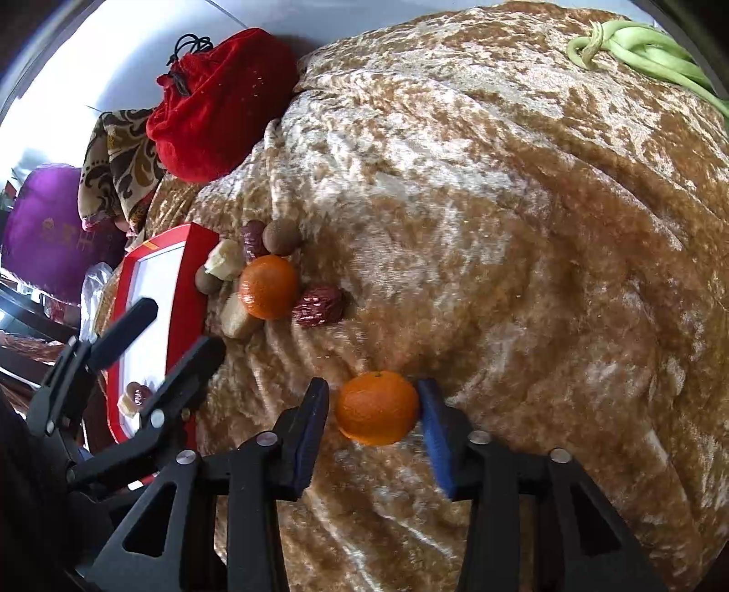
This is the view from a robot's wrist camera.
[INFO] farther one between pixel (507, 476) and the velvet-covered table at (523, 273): the velvet-covered table at (523, 273)
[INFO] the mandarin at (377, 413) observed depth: 4 inches
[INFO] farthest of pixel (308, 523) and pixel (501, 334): pixel (308, 523)
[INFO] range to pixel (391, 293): 5 inches
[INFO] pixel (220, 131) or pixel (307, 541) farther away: pixel (220, 131)
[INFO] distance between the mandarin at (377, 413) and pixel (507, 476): 2 inches
